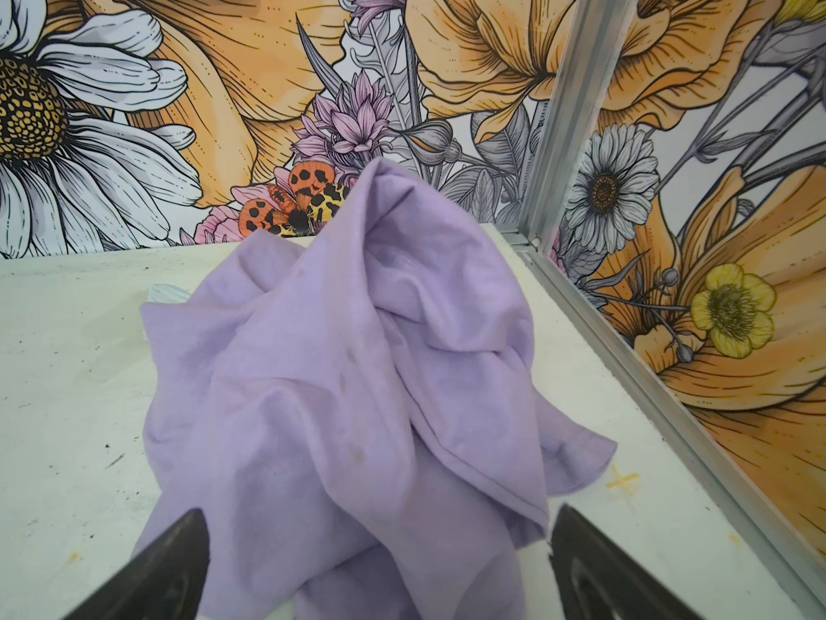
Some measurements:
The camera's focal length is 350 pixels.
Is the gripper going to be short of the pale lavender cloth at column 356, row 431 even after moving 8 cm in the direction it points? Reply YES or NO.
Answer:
NO
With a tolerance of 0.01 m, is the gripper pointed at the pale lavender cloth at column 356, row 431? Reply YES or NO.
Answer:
NO
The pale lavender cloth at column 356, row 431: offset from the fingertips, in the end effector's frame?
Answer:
left by 0.9 cm, then down by 2.0 cm, then forward by 5.7 cm
